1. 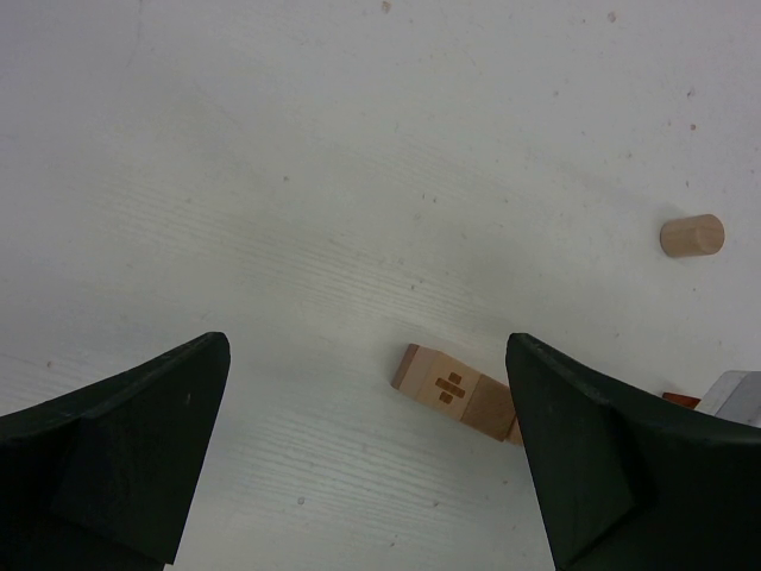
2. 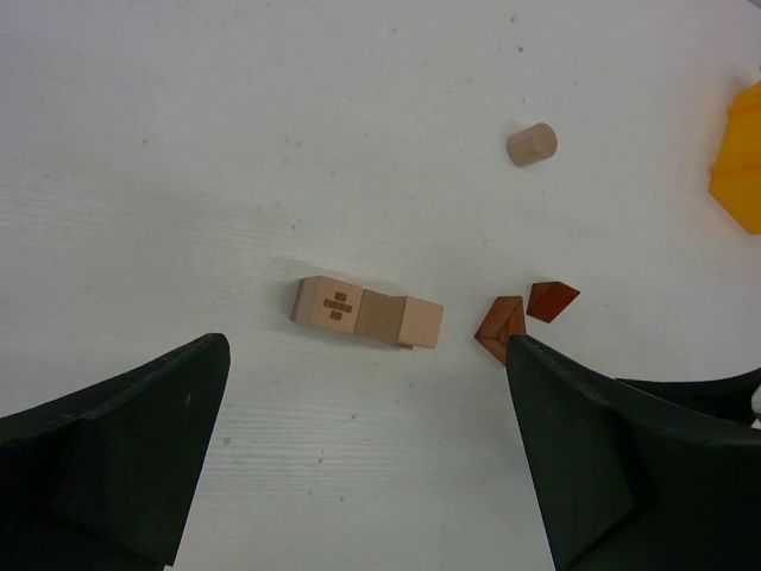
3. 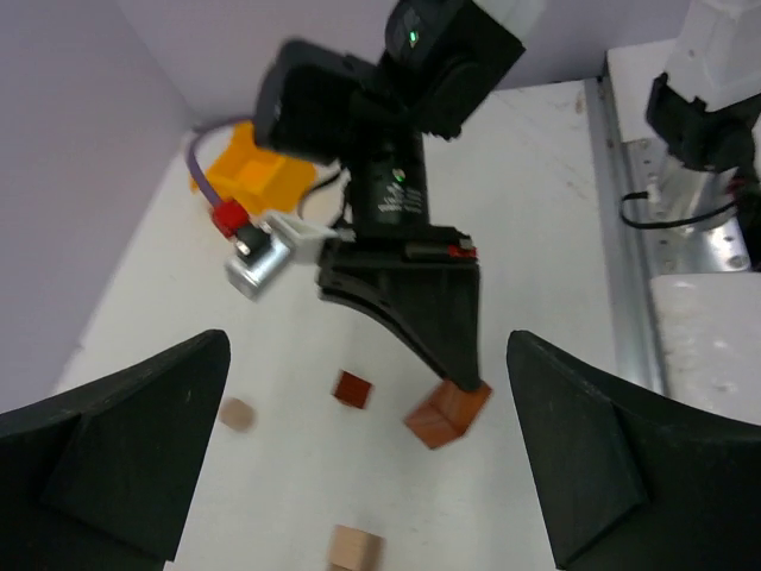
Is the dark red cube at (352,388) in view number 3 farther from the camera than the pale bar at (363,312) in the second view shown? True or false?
True.

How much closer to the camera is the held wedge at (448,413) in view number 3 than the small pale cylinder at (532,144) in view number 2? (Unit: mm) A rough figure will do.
104 millimeters.

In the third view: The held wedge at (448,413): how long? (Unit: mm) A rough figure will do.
44 millimeters.

